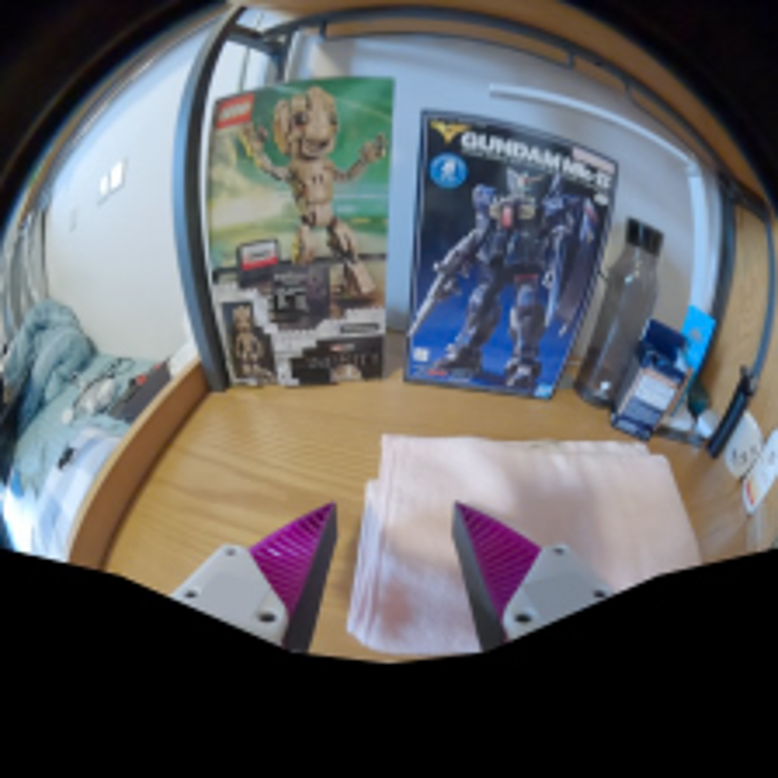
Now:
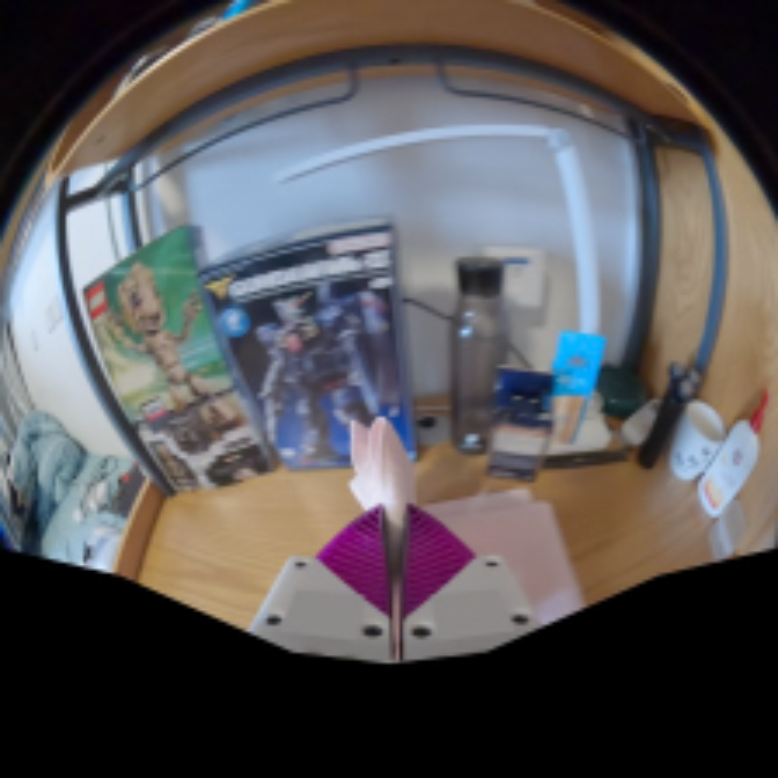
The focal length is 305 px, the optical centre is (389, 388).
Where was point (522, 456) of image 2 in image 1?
[652, 408]
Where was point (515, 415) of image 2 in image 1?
[658, 362]
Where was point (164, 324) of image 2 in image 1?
[329, 154]
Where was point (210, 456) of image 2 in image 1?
[311, 338]
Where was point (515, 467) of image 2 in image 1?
[641, 419]
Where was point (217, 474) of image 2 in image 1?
[308, 365]
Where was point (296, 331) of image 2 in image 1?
[514, 206]
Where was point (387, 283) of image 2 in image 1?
[606, 202]
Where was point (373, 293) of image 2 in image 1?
[593, 205]
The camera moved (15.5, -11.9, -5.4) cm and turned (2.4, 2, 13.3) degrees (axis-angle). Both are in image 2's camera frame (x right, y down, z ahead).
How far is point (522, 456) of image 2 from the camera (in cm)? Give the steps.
Match in image 1: (652, 408)
Lens distortion: too large to triangulate
Depth ~ 33.1 cm
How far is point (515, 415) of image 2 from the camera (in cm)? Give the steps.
Match in image 1: (658, 362)
Lens distortion: too large to triangulate
Depth ~ 30.9 cm
